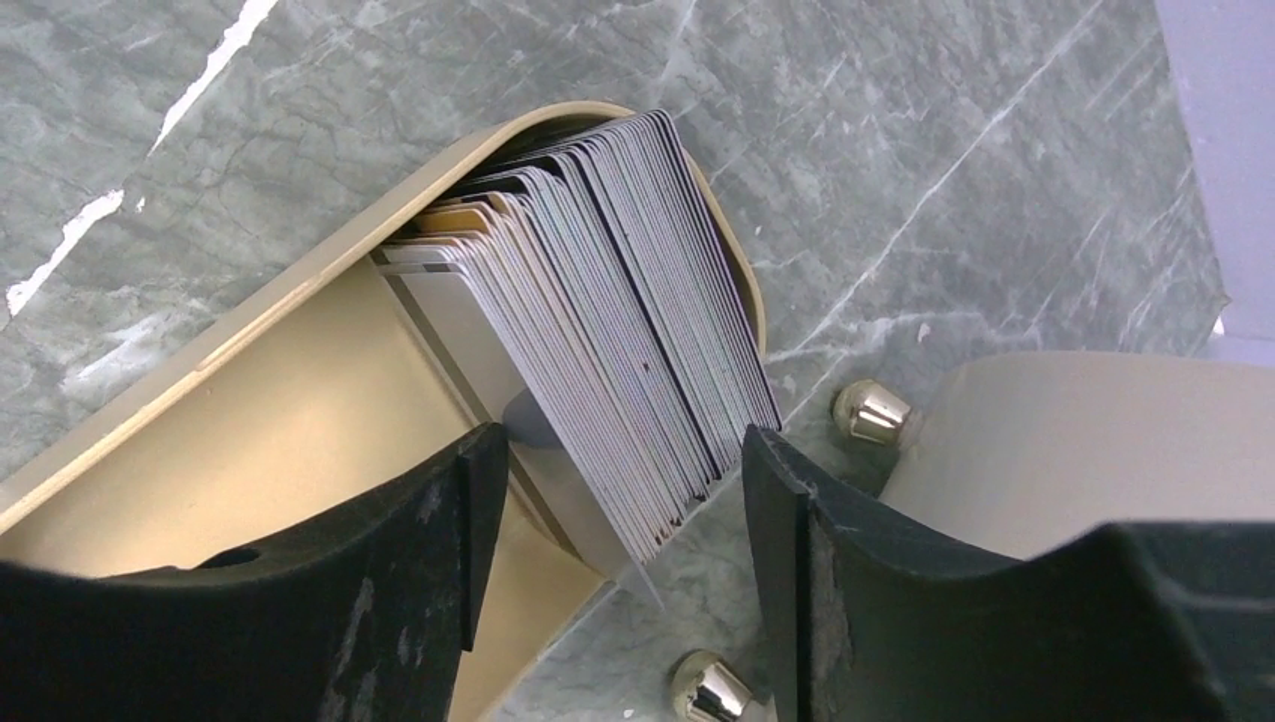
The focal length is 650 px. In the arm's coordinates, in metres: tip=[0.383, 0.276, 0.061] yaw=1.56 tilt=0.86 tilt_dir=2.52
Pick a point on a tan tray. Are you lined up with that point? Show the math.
Tan tray: pixel (298, 405)
Spot straight below the gripper: (624, 439)
Offset right in the image ~ -0.061 m
Offset up in the image ~ 0.006 m
Image right, in the arm's axes = (cos(yaw), sin(yaw)) = (cos(1.56), sin(1.56)) = (0.011, 1.000)
Image up, in the arm's axes = (-sin(yaw), cos(yaw)) = (-1.000, 0.011)
Move = offset right * image right + offset up * image up = -0.061 * (0.011, 1.000) + 0.006 * (-1.000, 0.011) = (-0.007, -0.061) m
Target = tip + move = (0.383, 0.276) + (-0.007, -0.061) = (0.376, 0.215) m
Length of the move = sqrt((-0.007)**2 + (-0.061)**2) = 0.061 m
Lined up (within 0.02 m)? 0.061 >= 0.02, so no
